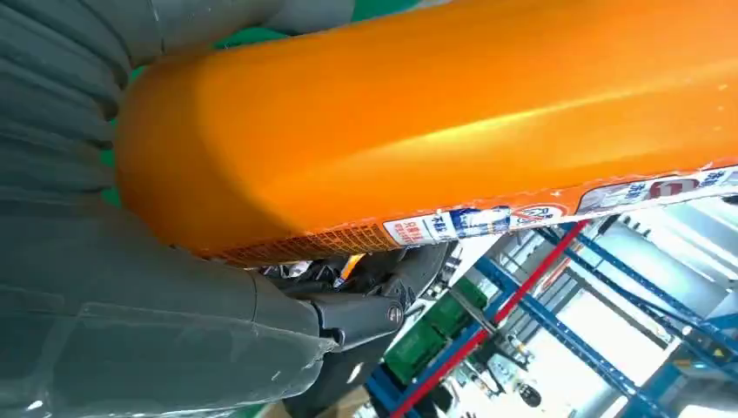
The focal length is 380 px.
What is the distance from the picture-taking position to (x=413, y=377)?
2387 mm

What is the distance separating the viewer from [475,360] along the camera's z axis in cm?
363.1

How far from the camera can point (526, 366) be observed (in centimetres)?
352.6

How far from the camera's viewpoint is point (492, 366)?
11.665 ft

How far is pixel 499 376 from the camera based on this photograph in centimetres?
354.8

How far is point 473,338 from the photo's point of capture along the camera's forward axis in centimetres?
229.8
